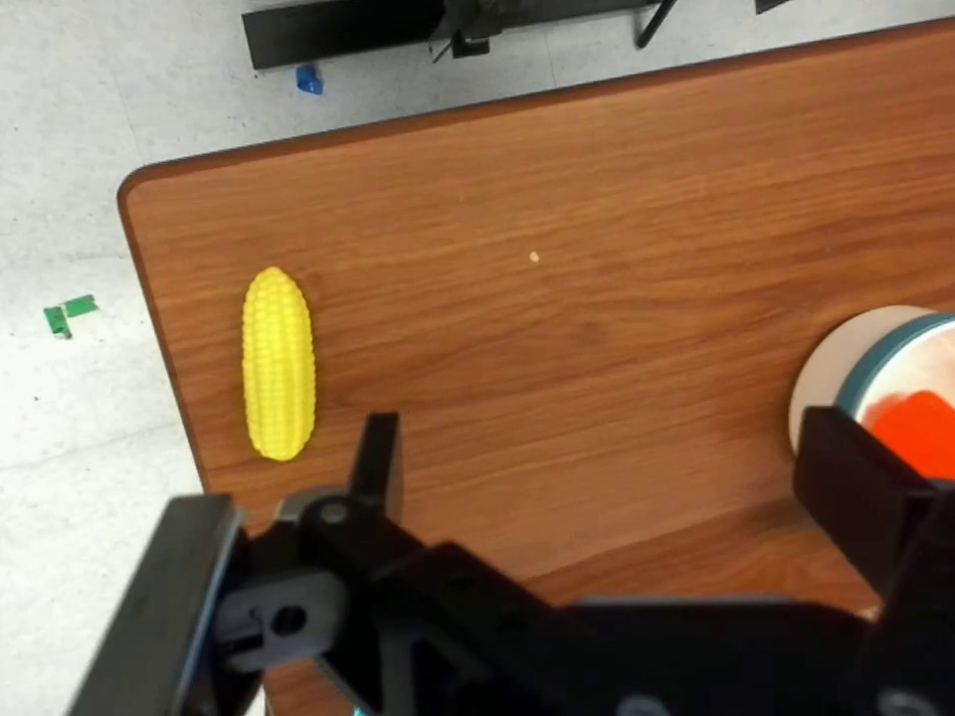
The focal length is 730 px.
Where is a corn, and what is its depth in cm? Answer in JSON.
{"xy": [279, 371], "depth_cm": 33.5}
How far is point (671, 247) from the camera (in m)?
0.392
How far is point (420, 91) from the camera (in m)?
1.009
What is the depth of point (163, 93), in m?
0.945
